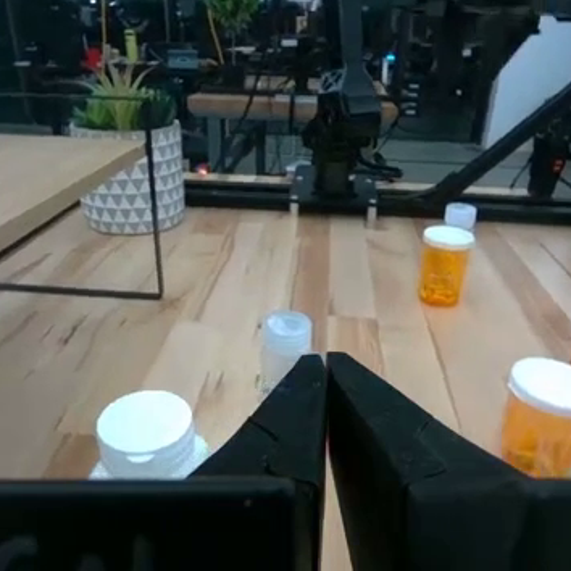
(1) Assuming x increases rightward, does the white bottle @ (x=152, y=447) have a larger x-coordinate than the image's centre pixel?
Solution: No
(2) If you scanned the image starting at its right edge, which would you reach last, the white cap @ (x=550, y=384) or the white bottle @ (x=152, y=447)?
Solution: The white bottle
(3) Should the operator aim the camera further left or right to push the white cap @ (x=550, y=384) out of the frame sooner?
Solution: Left
